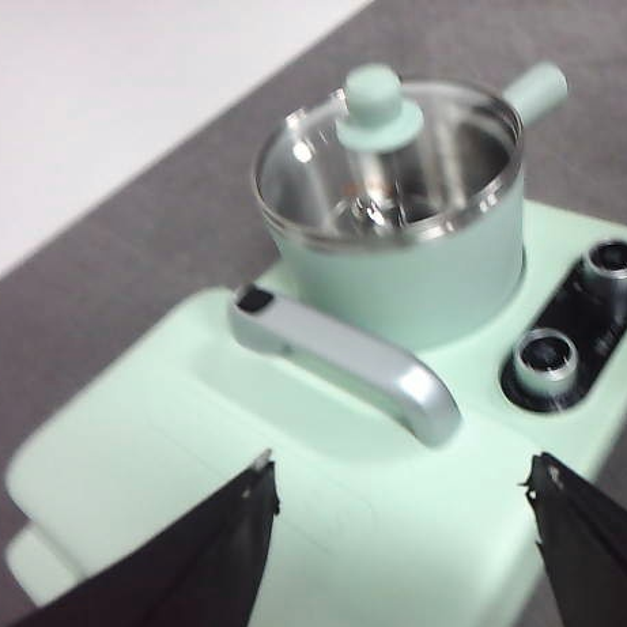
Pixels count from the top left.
If this image were shown on a transparent display and viewed from its front, is the lid to the left or right of the knob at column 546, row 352? left
Which direction, right or left as seen in the image, should the knob be nudged to get it farther from the lid? right
